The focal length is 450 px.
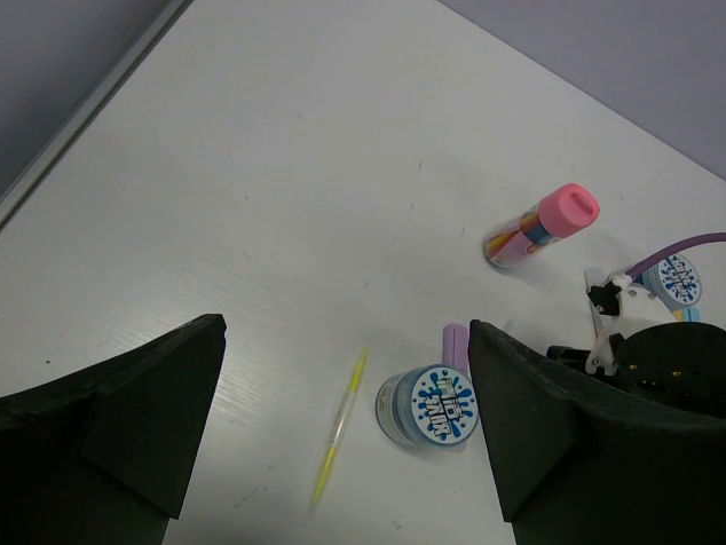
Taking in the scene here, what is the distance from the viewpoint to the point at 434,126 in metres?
0.525

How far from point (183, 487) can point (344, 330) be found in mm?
295

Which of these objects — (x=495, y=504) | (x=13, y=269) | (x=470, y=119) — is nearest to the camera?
(x=13, y=269)

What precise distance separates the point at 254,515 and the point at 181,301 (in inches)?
7.08

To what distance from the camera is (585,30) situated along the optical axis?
570 mm

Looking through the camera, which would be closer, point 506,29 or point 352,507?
point 352,507

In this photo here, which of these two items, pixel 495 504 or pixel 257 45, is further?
pixel 257 45

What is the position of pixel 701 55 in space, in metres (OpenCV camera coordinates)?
(0.416, -0.267, 0.552)

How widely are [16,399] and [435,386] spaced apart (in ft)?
0.994

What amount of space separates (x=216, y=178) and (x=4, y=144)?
0.174 meters

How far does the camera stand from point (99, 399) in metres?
0.080

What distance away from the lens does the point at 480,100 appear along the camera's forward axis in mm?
564

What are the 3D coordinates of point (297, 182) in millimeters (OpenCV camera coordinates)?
(-65, -88, 444)

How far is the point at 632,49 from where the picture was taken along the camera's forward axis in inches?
22.50

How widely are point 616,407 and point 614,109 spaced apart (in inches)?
27.79

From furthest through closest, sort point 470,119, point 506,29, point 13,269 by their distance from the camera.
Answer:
point 506,29, point 470,119, point 13,269

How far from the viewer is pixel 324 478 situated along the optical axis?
14.39 inches

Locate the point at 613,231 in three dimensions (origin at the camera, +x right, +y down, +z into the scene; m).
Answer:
(0.316, -0.051, 0.566)

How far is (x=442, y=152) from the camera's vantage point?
0.516 meters

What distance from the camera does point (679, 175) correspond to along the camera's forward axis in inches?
25.55

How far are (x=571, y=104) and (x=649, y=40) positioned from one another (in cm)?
10.8

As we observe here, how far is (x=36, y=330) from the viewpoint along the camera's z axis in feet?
1.097

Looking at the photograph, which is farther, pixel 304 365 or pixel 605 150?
pixel 605 150
